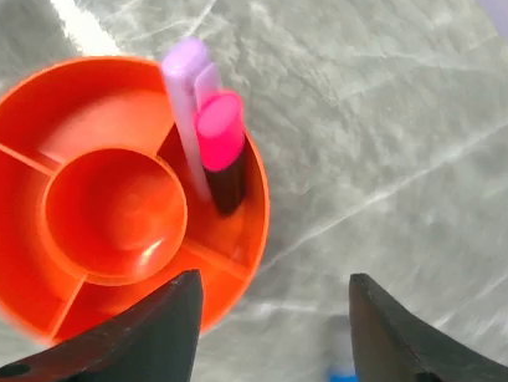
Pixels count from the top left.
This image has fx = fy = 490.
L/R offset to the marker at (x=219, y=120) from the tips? 1.1 inches to the left, approximately.
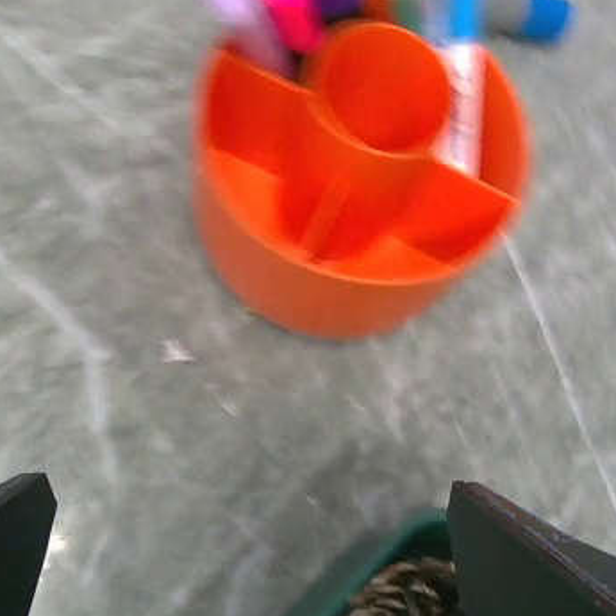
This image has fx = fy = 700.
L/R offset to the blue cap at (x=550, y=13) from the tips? 6.7 inches to the right, approximately.
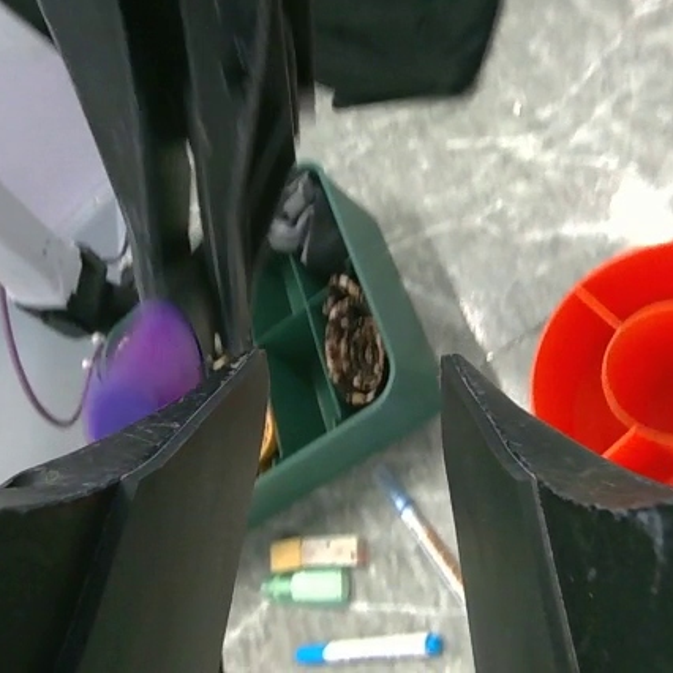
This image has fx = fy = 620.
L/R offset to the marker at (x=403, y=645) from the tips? 1.1 inches to the right, approximately.
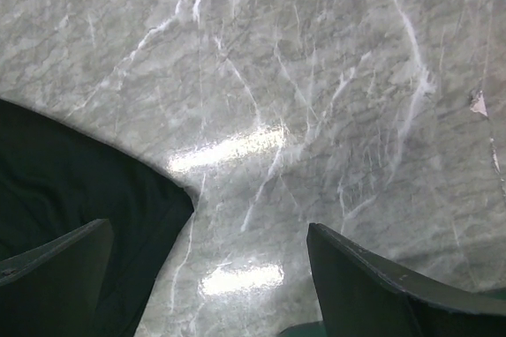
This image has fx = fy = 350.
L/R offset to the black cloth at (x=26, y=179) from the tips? 6.5 inches to the left, approximately.
